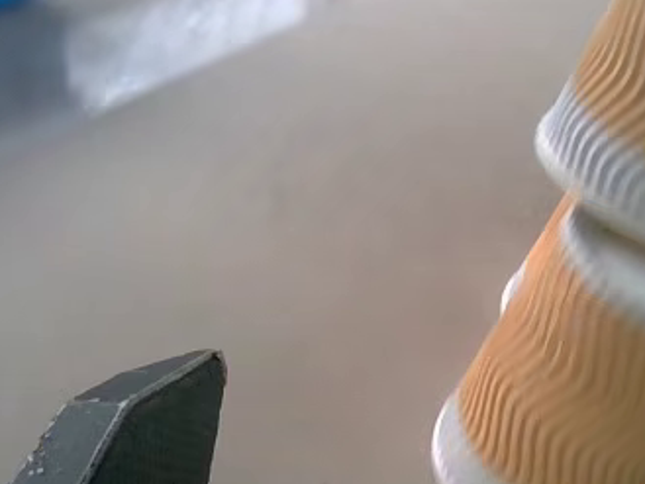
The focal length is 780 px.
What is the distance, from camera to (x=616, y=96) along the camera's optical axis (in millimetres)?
177

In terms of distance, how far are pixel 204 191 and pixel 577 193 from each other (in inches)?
7.04

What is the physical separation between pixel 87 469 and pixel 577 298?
145 mm

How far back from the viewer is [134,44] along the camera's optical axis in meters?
0.423

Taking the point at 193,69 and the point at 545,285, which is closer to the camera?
the point at 545,285

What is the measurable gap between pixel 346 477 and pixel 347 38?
1.034 feet

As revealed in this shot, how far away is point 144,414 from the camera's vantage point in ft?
0.256

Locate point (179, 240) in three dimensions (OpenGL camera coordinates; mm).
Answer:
(-52, 0, -298)

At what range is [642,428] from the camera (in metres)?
0.189

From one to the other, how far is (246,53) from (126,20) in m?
0.067

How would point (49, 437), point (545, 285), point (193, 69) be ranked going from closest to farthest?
point (49, 437) < point (545, 285) < point (193, 69)

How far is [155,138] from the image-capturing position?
13.97 inches

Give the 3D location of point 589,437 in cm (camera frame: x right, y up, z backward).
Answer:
(6.9, -5.1, -19.1)

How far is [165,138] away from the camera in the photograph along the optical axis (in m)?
0.356

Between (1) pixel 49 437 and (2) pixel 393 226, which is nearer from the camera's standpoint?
(1) pixel 49 437

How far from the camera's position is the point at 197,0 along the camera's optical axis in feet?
1.567

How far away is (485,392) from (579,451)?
0.103 feet

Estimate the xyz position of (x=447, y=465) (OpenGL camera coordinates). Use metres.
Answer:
(0.037, -0.066, -0.219)

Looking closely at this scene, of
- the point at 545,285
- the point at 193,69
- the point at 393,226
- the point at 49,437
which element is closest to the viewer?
the point at 49,437

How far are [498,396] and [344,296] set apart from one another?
0.298 ft

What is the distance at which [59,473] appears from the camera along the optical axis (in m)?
0.068

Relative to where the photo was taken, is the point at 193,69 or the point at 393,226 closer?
the point at 393,226

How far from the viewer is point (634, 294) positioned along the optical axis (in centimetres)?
17.8
